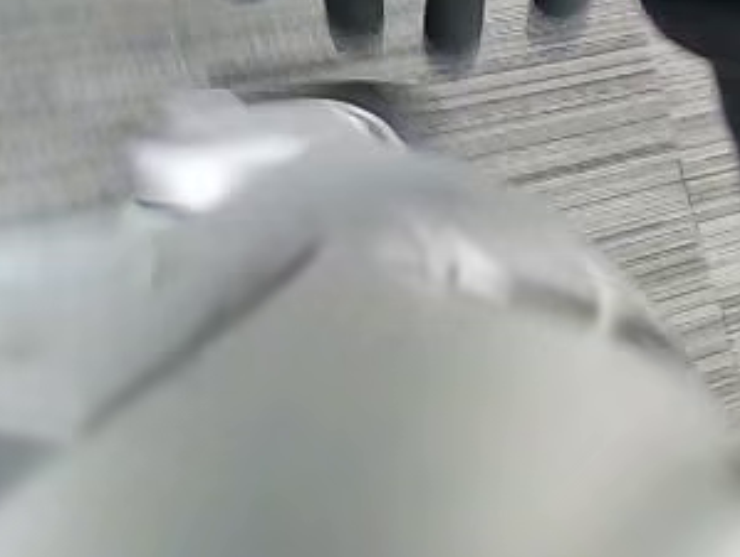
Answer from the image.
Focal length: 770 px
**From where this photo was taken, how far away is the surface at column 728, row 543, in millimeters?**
I'd say 159 mm.

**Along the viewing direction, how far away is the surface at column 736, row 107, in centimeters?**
I'd estimate 7.1 cm.

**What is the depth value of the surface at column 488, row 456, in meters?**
The surface at column 488, row 456 sits about 0.180 m away.

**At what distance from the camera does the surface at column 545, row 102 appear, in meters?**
Somewhere near 0.696 m.

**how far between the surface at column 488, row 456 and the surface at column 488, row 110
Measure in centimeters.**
Close to 54.2 cm.

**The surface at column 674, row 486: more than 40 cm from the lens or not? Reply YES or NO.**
NO

